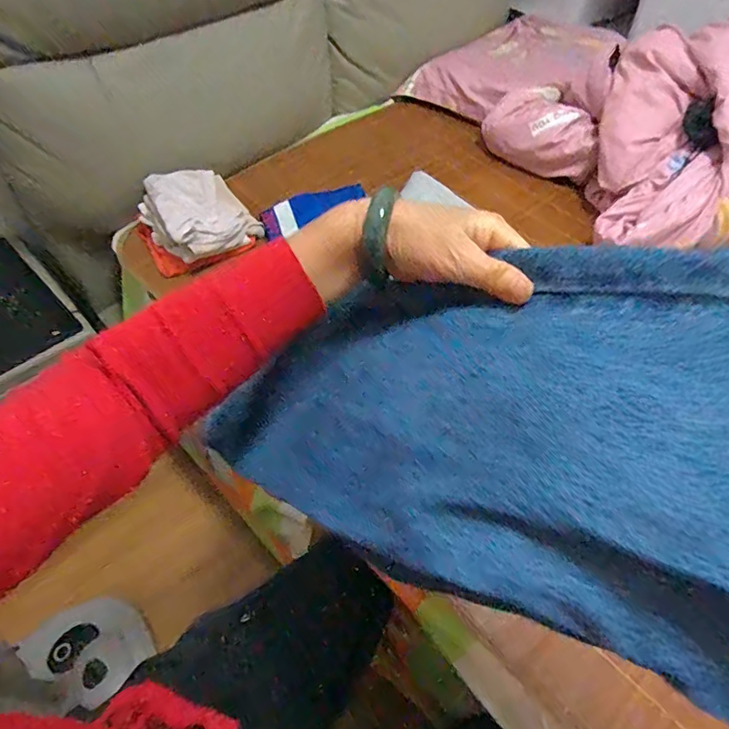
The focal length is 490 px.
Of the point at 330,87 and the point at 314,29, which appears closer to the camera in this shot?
the point at 314,29

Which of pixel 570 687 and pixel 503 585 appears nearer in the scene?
pixel 503 585

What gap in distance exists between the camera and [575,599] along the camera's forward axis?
0.693ft

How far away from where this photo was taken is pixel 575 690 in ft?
1.799

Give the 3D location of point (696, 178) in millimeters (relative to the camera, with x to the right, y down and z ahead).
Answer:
(575, -322, 850)

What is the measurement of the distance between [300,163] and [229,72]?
23.7 centimetres

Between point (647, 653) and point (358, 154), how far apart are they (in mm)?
1289

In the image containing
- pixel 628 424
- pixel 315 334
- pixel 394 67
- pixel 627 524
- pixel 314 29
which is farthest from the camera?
pixel 394 67

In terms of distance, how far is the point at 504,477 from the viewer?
230 millimetres

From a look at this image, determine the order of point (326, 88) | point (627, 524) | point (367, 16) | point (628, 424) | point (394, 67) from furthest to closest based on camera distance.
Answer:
point (394, 67) > point (367, 16) > point (326, 88) > point (628, 424) > point (627, 524)

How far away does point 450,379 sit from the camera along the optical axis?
0.293 m

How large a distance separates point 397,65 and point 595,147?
0.825m

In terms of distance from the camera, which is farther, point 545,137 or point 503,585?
point 545,137

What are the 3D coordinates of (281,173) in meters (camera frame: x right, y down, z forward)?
(-0.196, -0.454, 1.162)

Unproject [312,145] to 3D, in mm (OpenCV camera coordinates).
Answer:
(-130, -548, 1227)

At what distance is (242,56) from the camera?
102.6 centimetres

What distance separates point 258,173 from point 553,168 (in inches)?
26.39

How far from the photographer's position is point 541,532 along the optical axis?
21.2cm

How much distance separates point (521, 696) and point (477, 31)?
184.0 centimetres

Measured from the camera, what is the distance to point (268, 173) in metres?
1.139

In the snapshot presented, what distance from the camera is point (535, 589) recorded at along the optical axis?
0.708ft

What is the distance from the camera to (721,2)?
1.245 metres

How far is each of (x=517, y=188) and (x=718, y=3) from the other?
0.748 meters
